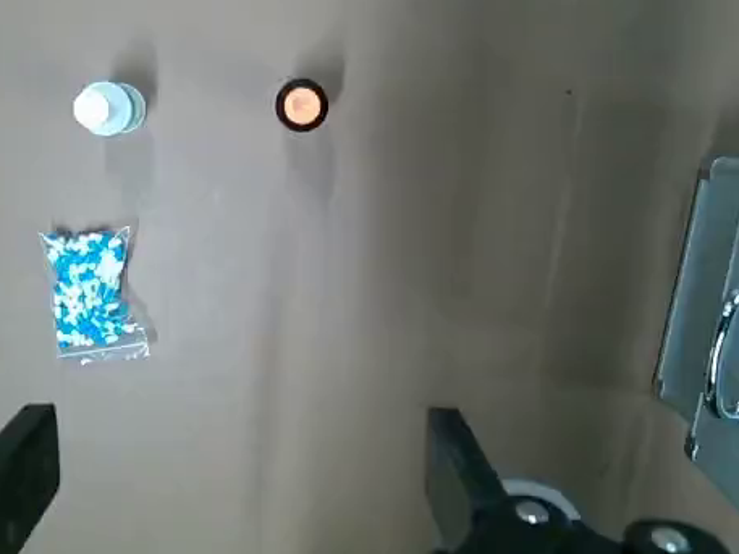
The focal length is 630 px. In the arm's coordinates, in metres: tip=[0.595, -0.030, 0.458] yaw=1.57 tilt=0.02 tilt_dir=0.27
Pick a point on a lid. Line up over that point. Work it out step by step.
Lid: pixel (733, 331)
Where the gripper would land: (276, 197)
Offset right in the picture ~ 0.328 m
Offset up in the picture ~ -0.077 m
Picture right, in the arm's axes = (cos(yaw), sin(yaw)) = (cos(1.57), sin(1.57)) = (0.001, 1.000)
Picture up, in the arm's axes = (-sin(yaw), cos(yaw)) = (-1.000, 0.001)
Move = offset right * picture right + offset up * picture up = 0.328 * (0.001, 1.000) + (-0.077) * (-1.000, 0.001) = (0.077, 0.328) m
Goal = tip + move = (0.595, -0.030) + (0.077, 0.328) = (0.672, 0.298) m
Length of the move = sqrt(0.077**2 + 0.328**2) = 0.337 m
Lined up before moving (within 0.02 m)? 0.337 >= 0.02, so no
